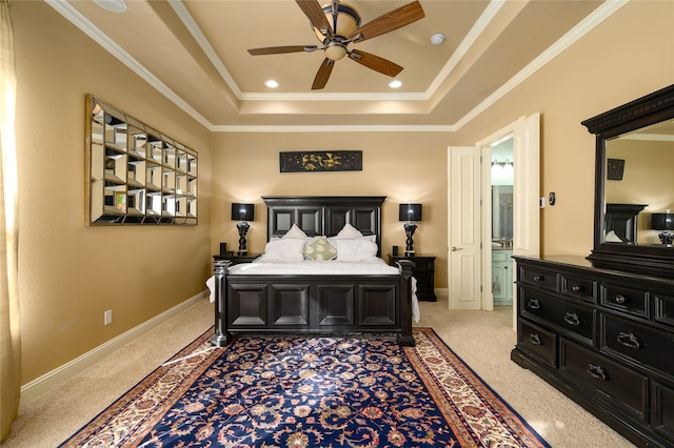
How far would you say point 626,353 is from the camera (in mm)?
1677

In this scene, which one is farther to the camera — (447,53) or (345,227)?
(345,227)

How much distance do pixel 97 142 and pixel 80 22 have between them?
39.5 inches

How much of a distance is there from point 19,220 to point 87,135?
0.98 meters

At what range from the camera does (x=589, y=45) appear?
2420mm

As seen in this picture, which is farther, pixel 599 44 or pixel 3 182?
pixel 599 44

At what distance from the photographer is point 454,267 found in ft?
13.9

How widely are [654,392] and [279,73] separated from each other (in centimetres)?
451

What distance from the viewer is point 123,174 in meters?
2.85

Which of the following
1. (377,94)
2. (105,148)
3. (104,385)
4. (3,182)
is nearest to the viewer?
(3,182)

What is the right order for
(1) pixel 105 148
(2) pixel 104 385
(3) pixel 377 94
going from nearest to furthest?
(2) pixel 104 385 < (1) pixel 105 148 < (3) pixel 377 94

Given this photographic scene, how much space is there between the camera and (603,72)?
230 cm

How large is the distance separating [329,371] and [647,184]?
2.77m

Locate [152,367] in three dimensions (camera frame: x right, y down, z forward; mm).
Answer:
(-1654, 1287, 2494)

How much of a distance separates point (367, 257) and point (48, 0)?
158 inches

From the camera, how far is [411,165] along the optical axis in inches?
199

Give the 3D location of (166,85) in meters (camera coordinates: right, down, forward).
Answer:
(-2.19, -1.78, 3.59)

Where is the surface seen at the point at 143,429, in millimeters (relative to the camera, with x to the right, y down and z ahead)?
(-1205, 1283, 1737)

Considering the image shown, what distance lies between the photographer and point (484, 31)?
2803 mm

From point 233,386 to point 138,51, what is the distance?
3349 mm

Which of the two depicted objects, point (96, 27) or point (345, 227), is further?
point (345, 227)

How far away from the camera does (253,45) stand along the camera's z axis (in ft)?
10.6

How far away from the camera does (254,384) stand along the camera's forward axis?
2242mm
